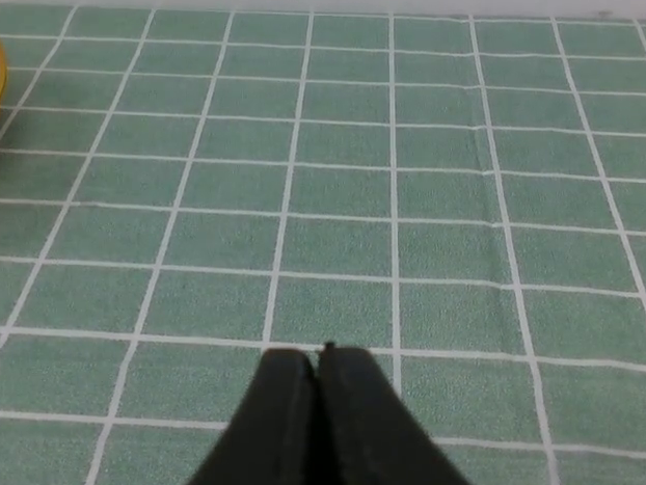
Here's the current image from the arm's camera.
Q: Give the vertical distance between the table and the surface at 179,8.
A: Its height is 0 mm.
